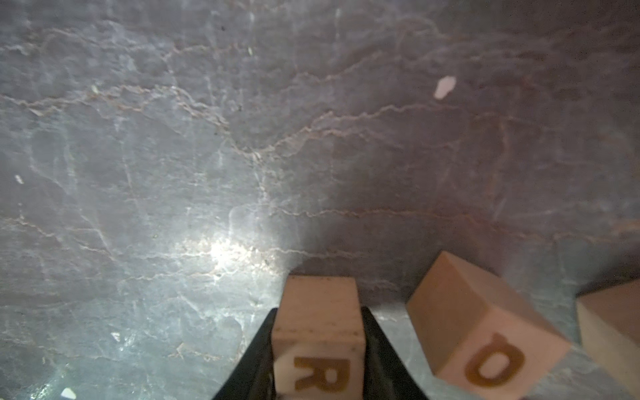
Question: Please compute the straight-line distance between the spot at (282, 168) and the spot at (573, 59). Use centimeters.
Answer: Roughly 10.1 cm

Question: Is the spot at (86, 212) more in the foreground than the spot at (573, 59)?
Answer: No

Question: how far away is the spot at (295, 363) from the spot at (86, 212)
Use centimeters.
Answer: Roughly 10.5 cm

Question: Compute the depth of the spot at (282, 168) in camera coordinates. Use centimeters.
Answer: Roughly 8.6 cm

Question: What distance separates the spot at (188, 236) from the camera? Use centimeters.
Answer: Roughly 9.7 cm

Question: please estimate depth for the spot at (240, 176)
Use centimeters.
Answer: Roughly 8.8 cm

